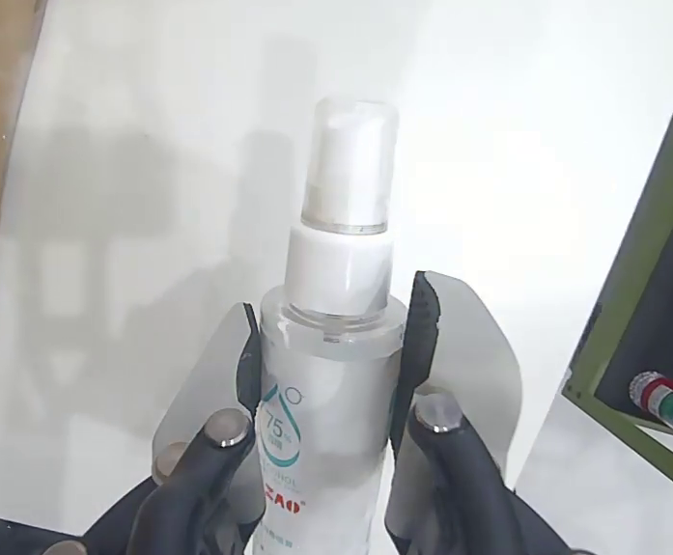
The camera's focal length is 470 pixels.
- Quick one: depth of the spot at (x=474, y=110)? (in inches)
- 6.9 inches
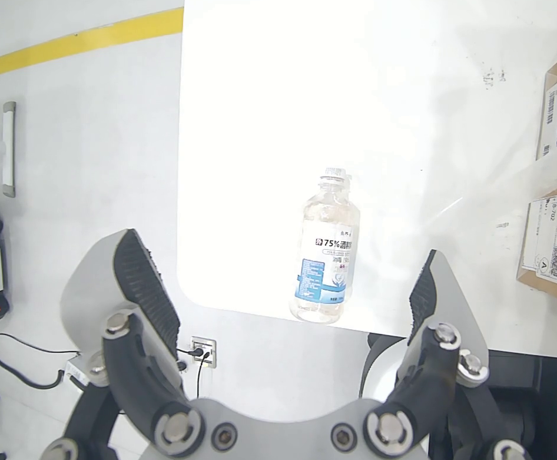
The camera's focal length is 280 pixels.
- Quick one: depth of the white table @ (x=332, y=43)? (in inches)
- 13.9 inches
